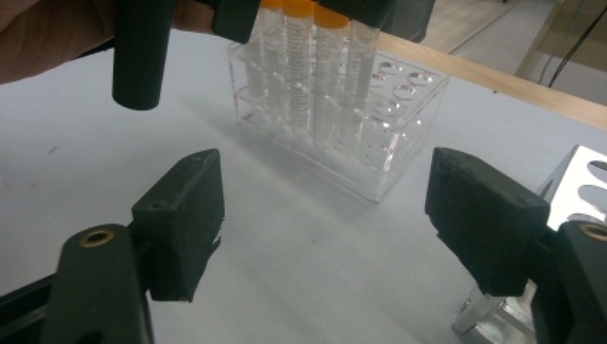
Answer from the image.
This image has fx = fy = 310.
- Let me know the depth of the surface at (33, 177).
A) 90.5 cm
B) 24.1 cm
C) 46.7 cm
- B
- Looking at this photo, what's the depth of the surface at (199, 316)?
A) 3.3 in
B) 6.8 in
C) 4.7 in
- B
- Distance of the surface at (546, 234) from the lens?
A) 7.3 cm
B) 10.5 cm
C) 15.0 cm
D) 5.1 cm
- A
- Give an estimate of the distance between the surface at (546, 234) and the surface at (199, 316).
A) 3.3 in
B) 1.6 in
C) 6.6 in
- C
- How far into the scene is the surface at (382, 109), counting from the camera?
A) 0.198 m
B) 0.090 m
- A
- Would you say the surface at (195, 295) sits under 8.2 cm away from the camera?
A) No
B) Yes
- A
